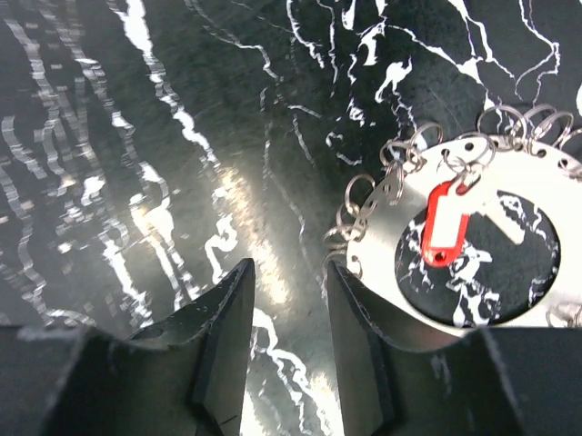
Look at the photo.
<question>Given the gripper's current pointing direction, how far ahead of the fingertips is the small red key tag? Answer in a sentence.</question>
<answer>The small red key tag is 4.2 cm ahead.</answer>
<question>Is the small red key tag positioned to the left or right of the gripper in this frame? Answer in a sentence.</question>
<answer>I'm going with right.</answer>
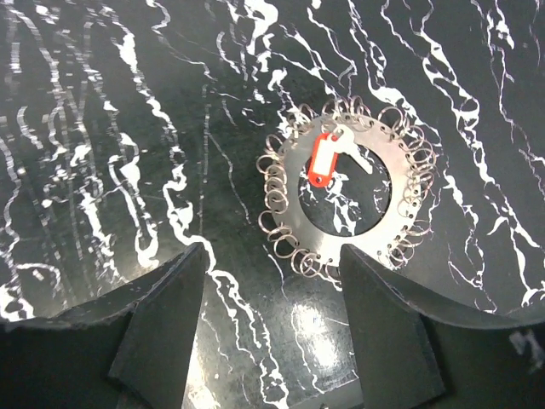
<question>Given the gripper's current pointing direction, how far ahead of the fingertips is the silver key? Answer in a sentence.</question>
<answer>The silver key is 15.6 cm ahead.</answer>
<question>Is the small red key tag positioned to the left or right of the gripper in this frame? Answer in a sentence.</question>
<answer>I'm going with right.</answer>
